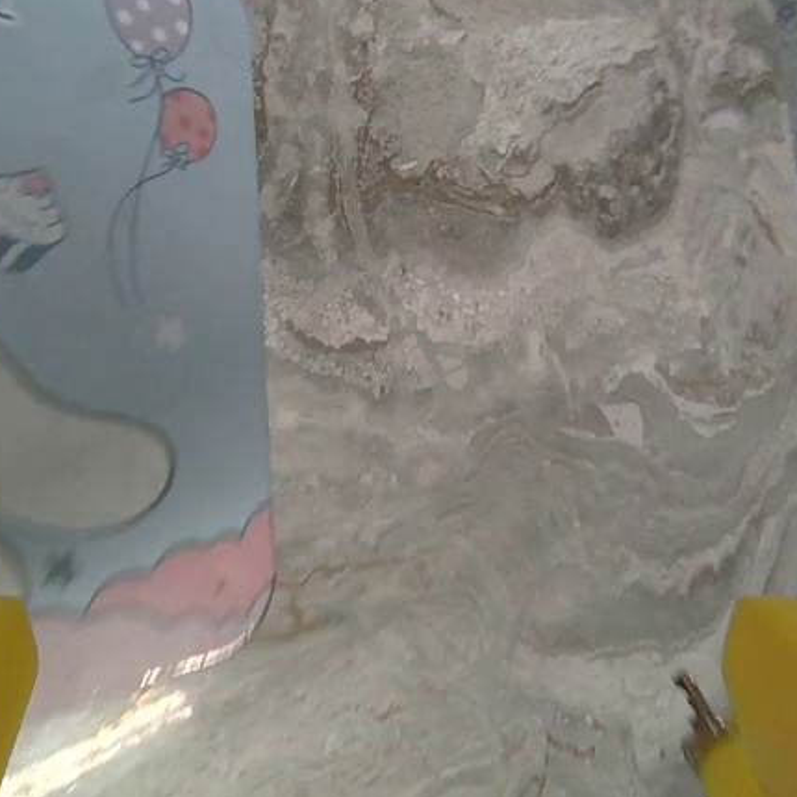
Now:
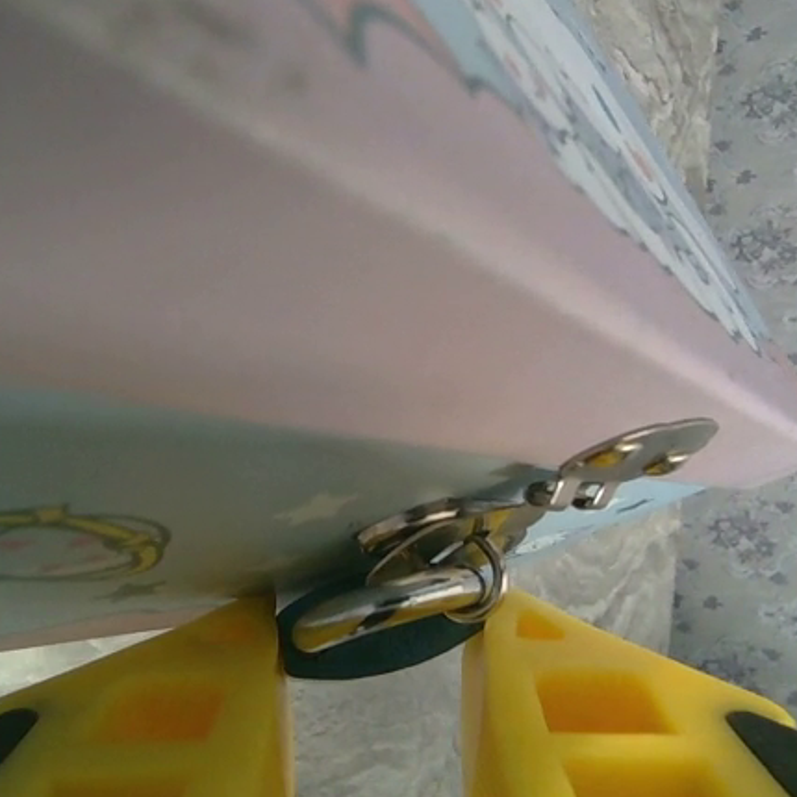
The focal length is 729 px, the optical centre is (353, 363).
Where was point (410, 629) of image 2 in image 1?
moved
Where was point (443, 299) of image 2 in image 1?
out of view
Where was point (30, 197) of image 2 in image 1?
out of view
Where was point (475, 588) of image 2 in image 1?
moved
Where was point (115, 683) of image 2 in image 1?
on the gripper
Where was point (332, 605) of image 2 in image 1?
moved
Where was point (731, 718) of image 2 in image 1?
on the gripper
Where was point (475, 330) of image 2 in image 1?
out of view
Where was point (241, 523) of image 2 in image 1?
out of view
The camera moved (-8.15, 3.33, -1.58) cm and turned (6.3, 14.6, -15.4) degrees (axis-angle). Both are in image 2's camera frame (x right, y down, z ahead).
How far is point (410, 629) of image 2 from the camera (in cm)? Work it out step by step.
Same point in image 1: it moved, so can't triangulate
Depth: about 7.8 cm
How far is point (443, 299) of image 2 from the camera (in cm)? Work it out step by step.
Same point in image 1: out of view, so can't triangulate
Depth: about 4.9 cm
